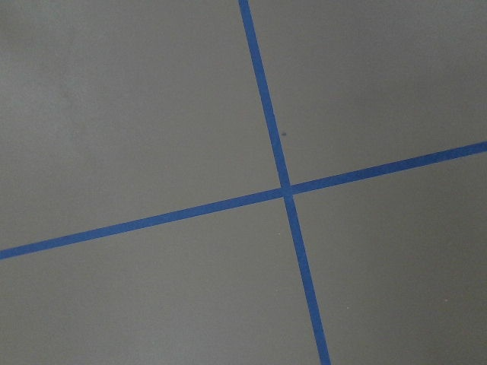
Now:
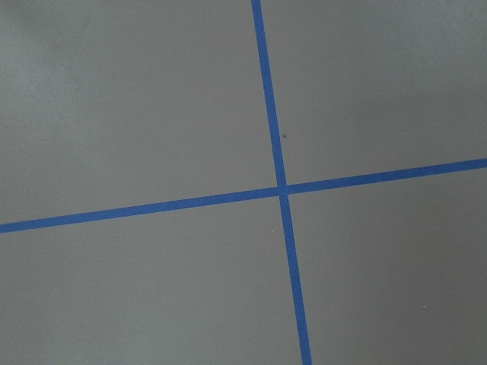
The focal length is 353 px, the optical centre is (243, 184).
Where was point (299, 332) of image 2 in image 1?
[316, 335]
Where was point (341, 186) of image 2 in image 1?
[347, 181]
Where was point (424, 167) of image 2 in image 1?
[435, 153]
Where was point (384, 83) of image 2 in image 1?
[385, 68]
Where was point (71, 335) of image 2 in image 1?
[89, 352]
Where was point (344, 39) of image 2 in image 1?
[338, 26]
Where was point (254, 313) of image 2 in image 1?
[268, 319]
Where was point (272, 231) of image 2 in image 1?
[279, 234]
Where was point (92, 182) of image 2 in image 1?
[94, 199]
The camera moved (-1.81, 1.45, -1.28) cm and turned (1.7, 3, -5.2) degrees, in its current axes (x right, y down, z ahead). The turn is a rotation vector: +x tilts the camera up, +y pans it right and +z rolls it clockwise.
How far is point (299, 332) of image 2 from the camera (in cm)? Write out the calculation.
In image 1: (316, 335)
Lens distortion: small
Without the rotation = (316, 335) rotated by (-1.7, -3, 5.2) degrees = (283, 351)
Disparity in y = 351 - 332 = 19 px
Pixels from centre = 351 - 184 = 167 px
Depth = (focal length × move down - pixels from centre × move ahead) / disparity = (353 × 1.45 - 167 × (-1.28)) / 19 = (511.85 - (-213.76)) / 19 = 725.61 / 19 = 38.2 cm
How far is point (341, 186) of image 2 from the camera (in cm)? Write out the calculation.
In image 1: (347, 181)
Lens distortion: small
Without the rotation = (347, 181) rotated by (-1.7, -3, 5.2) degrees = (327, 200)
Disparity in x = 327 - 341 = -14 px
Pixels from centre = 327 - 243 = 84 px
Depth = (focal length × move right - pixels from centre × move ahead) / disparity = (353 × (-1.81) - 84 × (-1.28)) / (-14) = (-638.93 - (-107.52)) / (-14) = -531.41 / (-14) = 38.0 cm
